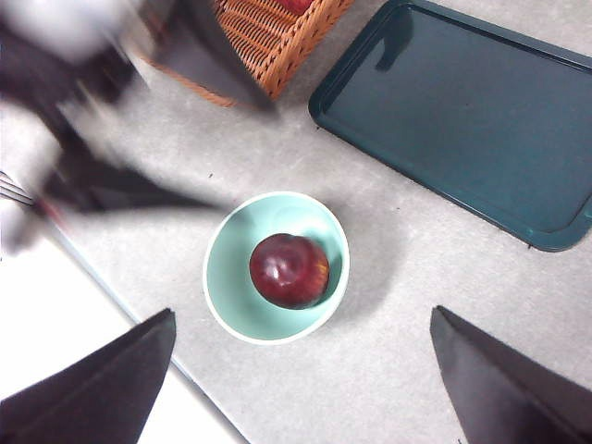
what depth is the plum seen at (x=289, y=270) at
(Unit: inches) 12.2 inches.
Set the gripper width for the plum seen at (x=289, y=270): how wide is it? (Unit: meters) About 0.062 meters.
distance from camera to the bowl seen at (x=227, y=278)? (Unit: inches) 13.6 inches or so.
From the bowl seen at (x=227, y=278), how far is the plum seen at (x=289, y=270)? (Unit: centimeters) About 6.5 centimeters.
